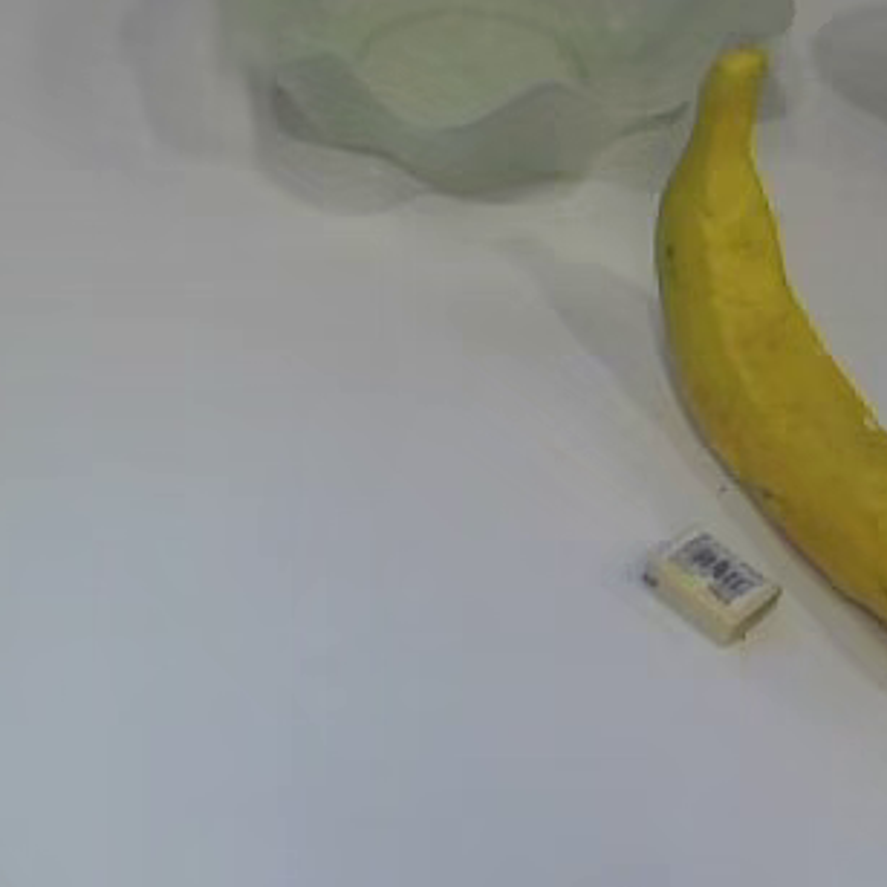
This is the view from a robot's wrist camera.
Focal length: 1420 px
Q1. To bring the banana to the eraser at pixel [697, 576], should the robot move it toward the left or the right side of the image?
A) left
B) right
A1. A

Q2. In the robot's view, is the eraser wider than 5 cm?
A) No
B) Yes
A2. A

